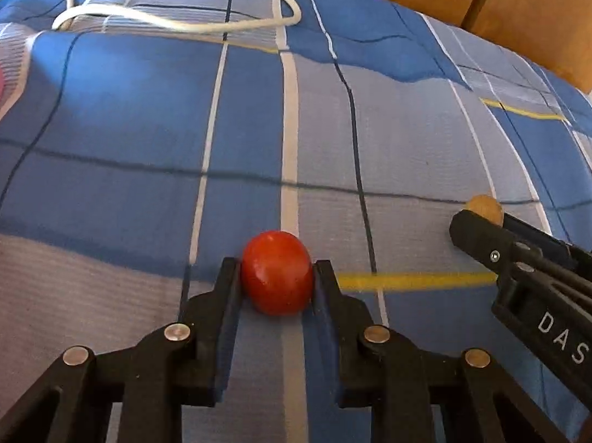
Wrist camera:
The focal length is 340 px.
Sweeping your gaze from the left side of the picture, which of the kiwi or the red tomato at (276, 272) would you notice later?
the kiwi
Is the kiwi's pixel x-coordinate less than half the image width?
no
